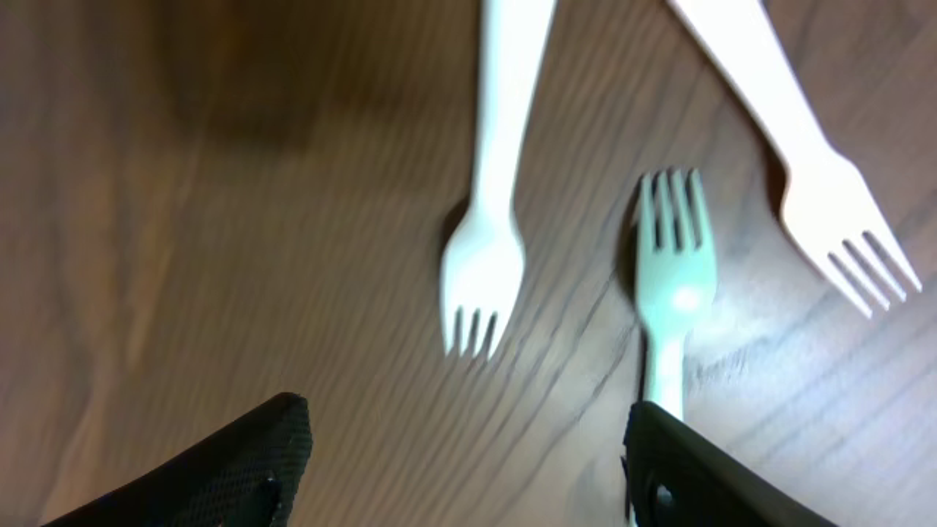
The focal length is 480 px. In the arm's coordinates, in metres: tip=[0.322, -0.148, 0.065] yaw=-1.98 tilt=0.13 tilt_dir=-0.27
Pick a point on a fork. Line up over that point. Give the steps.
Fork: pixel (830, 214)
Going straight down, the gripper lands at: (468, 303)
Error right in the image ≈ 0.116 m
Error up in the image ≈ 0.032 m
Image right, in the arm's axes = (cos(yaw), sin(yaw)) = (cos(-1.98), sin(-1.98)) = (-0.398, -0.917)
Image up, in the arm's axes = (-sin(yaw), cos(yaw)) = (0.917, -0.398)
Move = error right × image right + error up × image up = 0.116 × (-0.398, -0.917) + 0.032 × (0.917, -0.398) = (-0.017, -0.119) m
Target = tip + move = (0.322, -0.148) + (-0.017, -0.119) = (0.305, -0.267) m
Length of the move = √((-0.017)² + (-0.119)²) = 0.120 m
Lined up before moving (within 0.02 m)? 0.120 ≥ 0.02, so no
